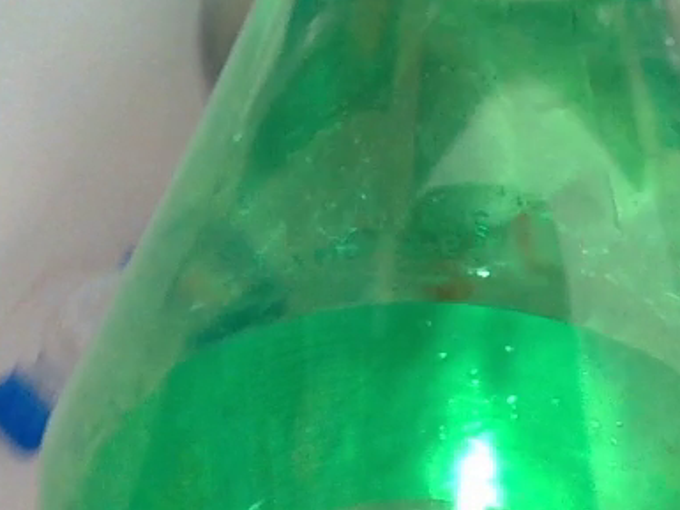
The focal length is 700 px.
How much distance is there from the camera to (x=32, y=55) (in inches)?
13.47

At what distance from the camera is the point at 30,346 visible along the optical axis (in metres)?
0.300

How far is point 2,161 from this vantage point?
0.322 m

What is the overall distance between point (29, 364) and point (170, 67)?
0.159 m

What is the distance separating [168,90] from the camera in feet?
1.173

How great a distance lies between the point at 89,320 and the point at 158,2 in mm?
170

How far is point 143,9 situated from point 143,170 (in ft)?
0.292

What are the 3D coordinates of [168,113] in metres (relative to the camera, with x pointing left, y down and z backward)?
(0.083, -0.069, -0.354)

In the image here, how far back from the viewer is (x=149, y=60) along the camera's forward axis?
36.0 cm

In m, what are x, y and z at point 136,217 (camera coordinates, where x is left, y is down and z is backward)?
(0.093, -0.017, -0.331)

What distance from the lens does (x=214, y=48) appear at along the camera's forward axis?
0.373 metres

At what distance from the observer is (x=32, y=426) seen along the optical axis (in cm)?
26.5

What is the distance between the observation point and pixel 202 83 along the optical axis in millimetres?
365

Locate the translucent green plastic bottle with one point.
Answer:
(447, 399)
